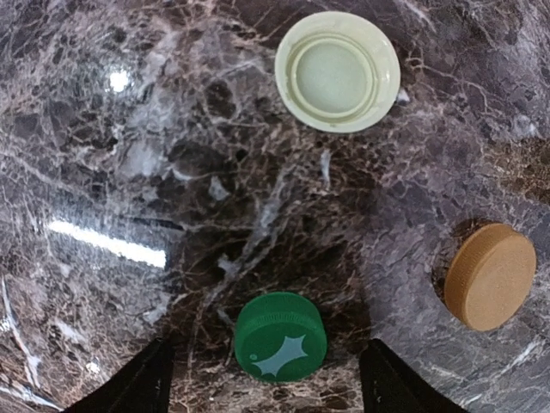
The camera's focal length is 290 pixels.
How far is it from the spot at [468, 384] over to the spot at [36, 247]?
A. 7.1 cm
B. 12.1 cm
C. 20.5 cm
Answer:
C
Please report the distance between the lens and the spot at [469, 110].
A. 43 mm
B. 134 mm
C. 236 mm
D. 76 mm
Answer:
D
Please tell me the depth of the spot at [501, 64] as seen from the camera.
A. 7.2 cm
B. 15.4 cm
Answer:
A
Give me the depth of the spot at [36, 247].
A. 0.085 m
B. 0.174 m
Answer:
A
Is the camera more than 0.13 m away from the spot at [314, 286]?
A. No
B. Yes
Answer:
A
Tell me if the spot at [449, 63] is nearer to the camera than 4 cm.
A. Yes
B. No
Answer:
B
